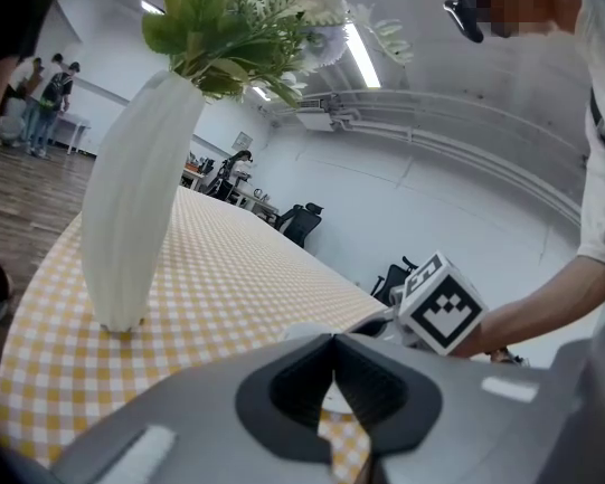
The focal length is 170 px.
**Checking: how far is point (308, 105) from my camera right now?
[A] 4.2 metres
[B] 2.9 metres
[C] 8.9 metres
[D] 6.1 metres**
B

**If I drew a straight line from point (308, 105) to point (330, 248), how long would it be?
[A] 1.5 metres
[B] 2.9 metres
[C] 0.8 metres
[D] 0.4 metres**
B

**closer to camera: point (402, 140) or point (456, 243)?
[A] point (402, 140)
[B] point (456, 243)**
B

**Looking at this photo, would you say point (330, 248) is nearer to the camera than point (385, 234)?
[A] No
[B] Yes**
A

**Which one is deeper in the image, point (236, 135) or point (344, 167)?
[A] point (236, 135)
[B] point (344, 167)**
A

